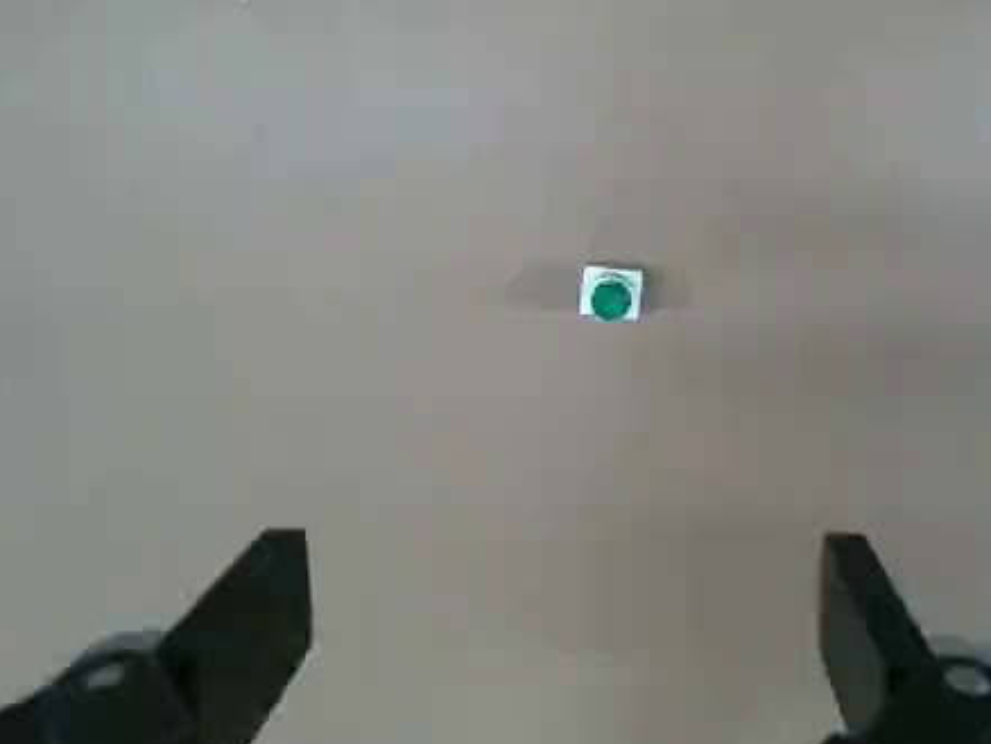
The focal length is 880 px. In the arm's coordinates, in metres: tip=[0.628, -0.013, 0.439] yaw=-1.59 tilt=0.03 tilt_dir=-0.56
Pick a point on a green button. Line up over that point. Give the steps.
Green button: at (609, 297)
Going straight down, the gripper lands at: (603, 285)
Gap right in the picture: about 0.004 m
Gap up in the picture: about -0.007 m
Picture right, in the arm's axes = (cos(yaw), sin(yaw)) = (cos(-1.59), sin(-1.59)) = (-0.019, -1.000)
Picture up, in the arm's axes = (-sin(yaw), cos(yaw)) = (1.000, -0.019)
Move = gap right * picture right + gap up * picture up = 0.004 * (-0.019, -1.000) + (-0.007) * (1.000, -0.019) = (-0.007, -0.004) m
New position = tip + move = (0.628, -0.013) + (-0.007, -0.004) = (0.621, -0.017) m
Length of the move = sqrt((-0.007)^2 + (-0.004)^2) = 0.008 m
Already lined up (within 0.02 m)? 0.008 < 0.02, so yes
